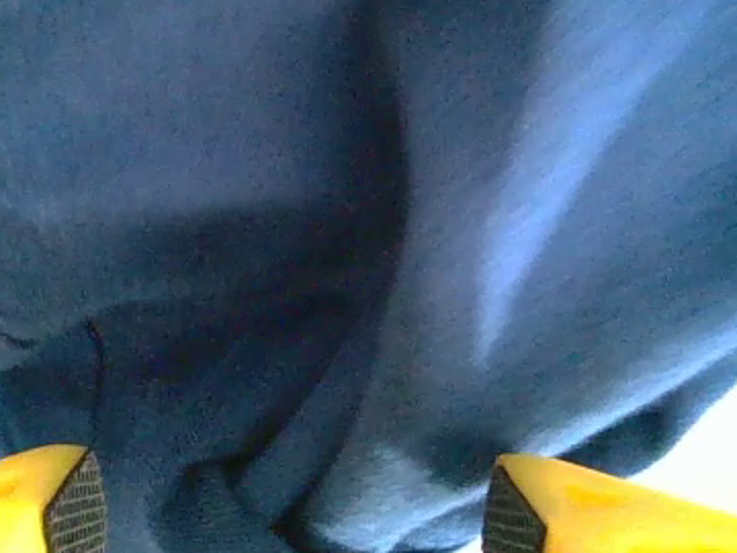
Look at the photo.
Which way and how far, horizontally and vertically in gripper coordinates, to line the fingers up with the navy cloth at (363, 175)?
The gripper should go 0.3in to the right and 1.4in up.
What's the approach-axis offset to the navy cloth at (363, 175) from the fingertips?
Estimated 0.4in.
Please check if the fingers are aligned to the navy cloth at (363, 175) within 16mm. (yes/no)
No
